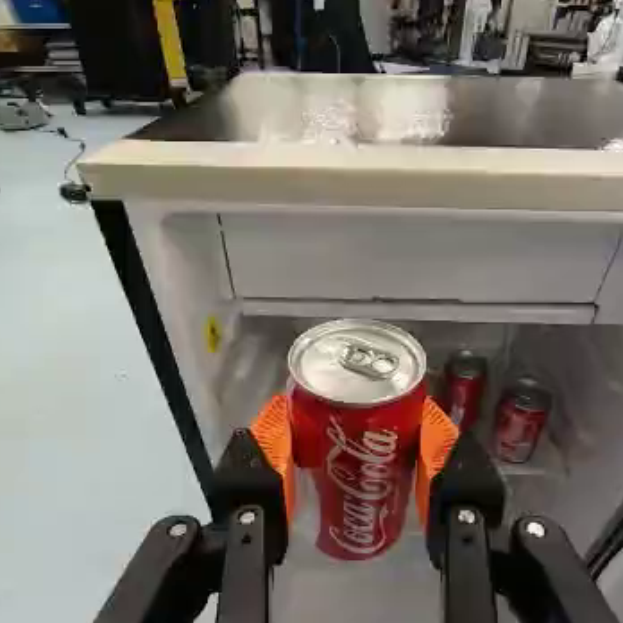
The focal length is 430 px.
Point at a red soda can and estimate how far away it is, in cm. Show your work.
Pixel: (525, 405)
Edge pixels: (496, 410), (542, 430)
Size in the image = sqrt((542 - 496)^2 + (430 - 410)^2) = 50 px
Real size ≈ 5.9 cm
Distance from the camera = focal length * real size / size in the image = 430 * 5.9 / 50 = 50.7 cm
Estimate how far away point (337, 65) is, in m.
4.897
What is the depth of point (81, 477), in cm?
96.8
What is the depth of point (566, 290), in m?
0.383
